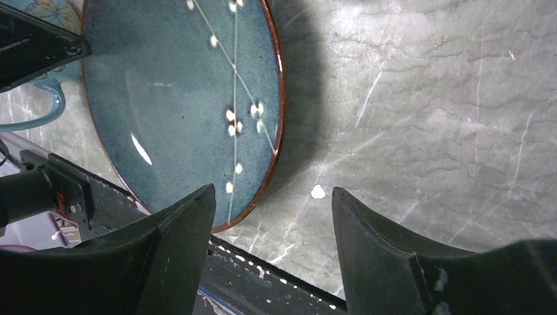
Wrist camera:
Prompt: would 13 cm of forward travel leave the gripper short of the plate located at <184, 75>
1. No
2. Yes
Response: 1.

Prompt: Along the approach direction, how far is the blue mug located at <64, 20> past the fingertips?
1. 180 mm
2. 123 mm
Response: 1.

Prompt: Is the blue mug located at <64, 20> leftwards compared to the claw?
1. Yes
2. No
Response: 1.

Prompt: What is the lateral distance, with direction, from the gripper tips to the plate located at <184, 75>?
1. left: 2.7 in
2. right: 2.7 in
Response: 1.

